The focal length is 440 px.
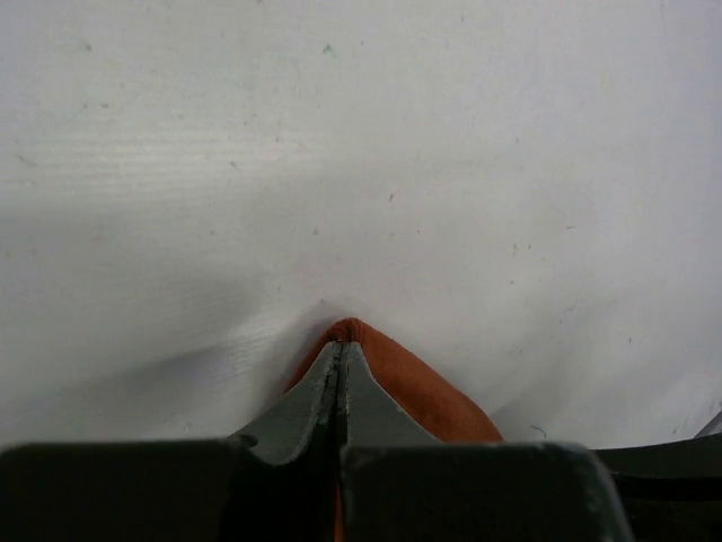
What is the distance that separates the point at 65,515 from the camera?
30 millimetres

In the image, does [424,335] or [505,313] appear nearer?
[424,335]

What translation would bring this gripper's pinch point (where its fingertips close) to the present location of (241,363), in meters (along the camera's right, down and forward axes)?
(-0.043, 0.012, 0.030)

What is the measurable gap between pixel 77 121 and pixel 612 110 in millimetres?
332

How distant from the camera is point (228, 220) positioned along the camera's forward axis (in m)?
0.169

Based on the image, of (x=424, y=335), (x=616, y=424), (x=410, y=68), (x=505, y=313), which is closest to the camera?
(x=410, y=68)

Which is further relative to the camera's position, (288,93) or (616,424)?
(616,424)

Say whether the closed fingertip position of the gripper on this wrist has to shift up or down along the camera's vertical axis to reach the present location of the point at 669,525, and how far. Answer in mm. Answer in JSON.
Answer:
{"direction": "down", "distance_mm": 73}

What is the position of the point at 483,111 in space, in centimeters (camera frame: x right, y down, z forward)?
(6.3, -9.0, 24.2)

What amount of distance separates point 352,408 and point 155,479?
60mm

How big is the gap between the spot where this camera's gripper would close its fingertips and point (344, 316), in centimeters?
5.7

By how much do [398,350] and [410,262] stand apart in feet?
0.146

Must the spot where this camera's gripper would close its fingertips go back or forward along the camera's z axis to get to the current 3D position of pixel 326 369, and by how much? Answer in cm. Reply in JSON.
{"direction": "back", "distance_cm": 3.6}

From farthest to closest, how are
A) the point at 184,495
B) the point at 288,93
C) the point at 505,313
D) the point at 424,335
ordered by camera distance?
the point at 505,313 > the point at 424,335 > the point at 288,93 > the point at 184,495

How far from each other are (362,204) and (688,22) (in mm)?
372

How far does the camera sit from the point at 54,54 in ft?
0.439

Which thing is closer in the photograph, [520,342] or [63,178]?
[63,178]

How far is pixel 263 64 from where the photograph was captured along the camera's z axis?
17.1 cm

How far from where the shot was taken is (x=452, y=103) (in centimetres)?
22.8

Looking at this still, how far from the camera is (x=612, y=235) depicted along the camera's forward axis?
338 millimetres

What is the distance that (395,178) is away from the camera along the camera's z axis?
0.213 m

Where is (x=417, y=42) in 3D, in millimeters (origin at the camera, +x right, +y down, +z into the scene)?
(24, -112, 212)

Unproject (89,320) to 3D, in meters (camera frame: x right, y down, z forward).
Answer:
(-0.094, 0.015, 0.147)

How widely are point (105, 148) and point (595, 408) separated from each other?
0.376m

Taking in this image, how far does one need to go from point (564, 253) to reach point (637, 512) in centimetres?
16.8

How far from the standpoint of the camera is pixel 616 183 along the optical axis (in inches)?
13.12

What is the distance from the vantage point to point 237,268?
0.173 metres
